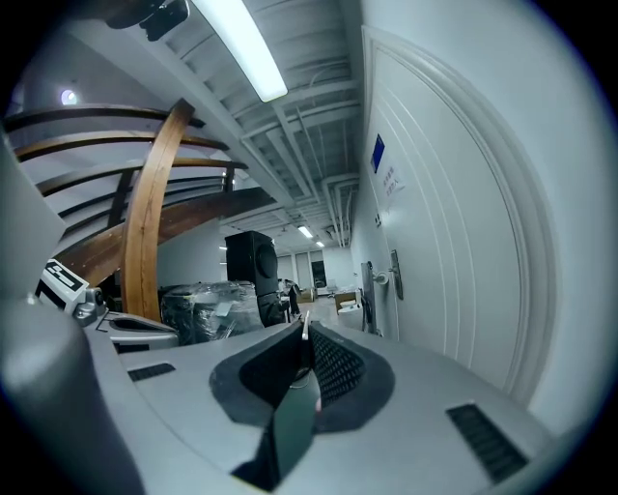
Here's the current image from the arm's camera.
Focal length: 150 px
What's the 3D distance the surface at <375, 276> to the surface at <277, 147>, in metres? 1.575 m
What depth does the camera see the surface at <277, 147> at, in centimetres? 126.0 cm
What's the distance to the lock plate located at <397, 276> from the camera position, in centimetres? 90.0 cm
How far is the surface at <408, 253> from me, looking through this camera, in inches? 28.3 in
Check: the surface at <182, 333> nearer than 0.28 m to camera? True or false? false
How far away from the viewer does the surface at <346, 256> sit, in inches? 177.9 in
